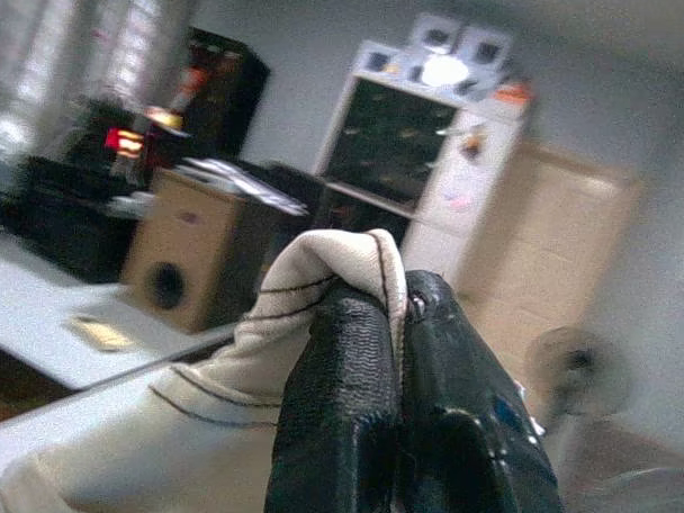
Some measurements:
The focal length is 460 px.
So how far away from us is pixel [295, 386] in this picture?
Pixel [295, 386] sits about 6.5 centimetres away.
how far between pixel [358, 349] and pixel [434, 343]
Close to 1.1 centimetres.
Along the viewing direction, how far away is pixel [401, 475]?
It's 6.2 centimetres away.
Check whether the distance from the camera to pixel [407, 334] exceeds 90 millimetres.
no
